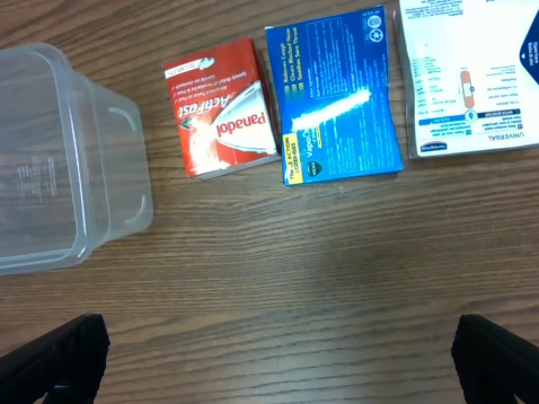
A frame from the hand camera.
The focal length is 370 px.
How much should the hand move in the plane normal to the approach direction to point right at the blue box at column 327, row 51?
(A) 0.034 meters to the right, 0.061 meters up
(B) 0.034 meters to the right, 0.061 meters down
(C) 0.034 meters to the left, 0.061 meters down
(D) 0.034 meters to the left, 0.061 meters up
A
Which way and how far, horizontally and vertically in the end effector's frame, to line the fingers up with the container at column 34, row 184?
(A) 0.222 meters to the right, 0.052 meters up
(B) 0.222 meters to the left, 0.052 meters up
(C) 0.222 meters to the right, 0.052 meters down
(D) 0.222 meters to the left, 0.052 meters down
D
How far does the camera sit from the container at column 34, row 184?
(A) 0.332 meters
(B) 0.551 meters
A
